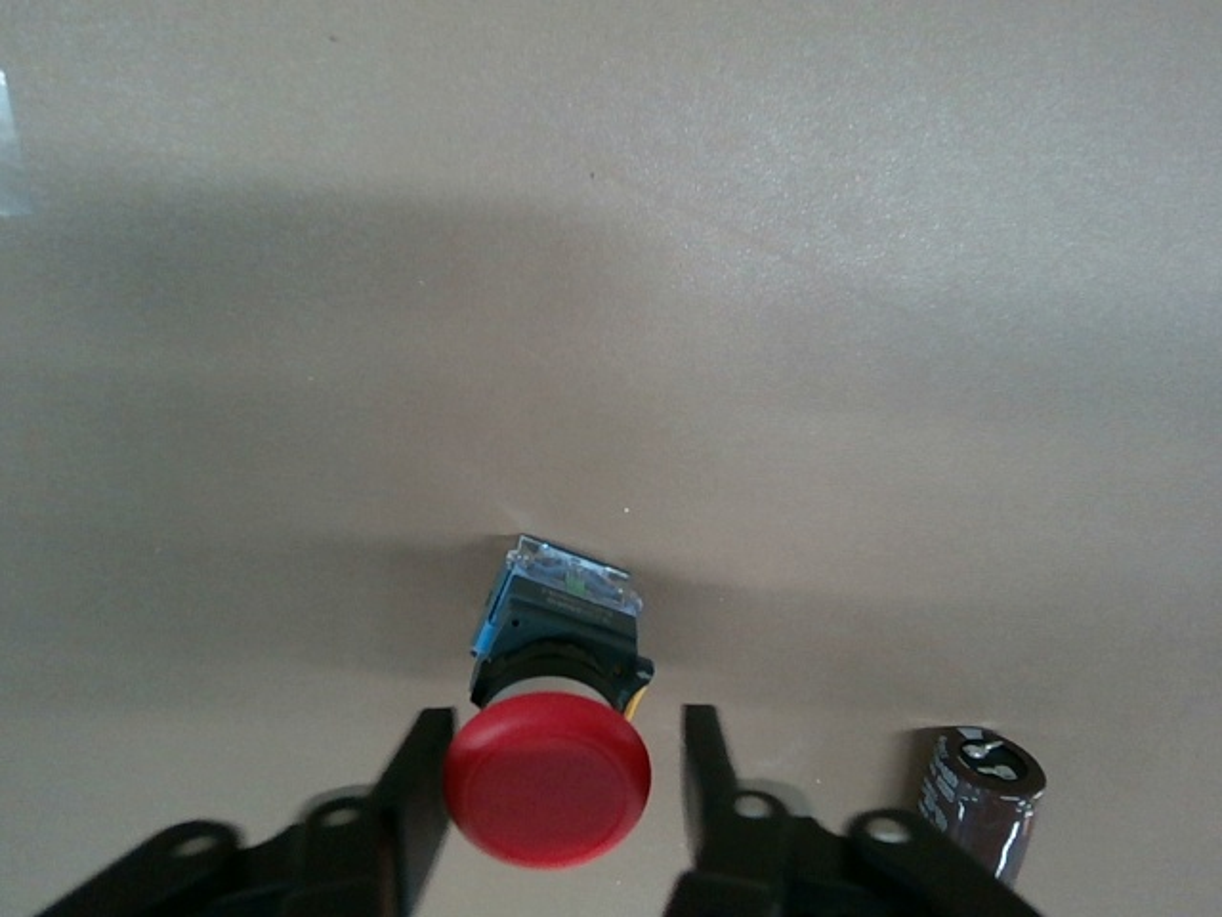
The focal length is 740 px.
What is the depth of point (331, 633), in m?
0.205
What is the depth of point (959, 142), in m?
0.173
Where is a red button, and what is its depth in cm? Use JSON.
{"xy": [548, 768], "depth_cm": 13.0}
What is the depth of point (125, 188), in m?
0.167
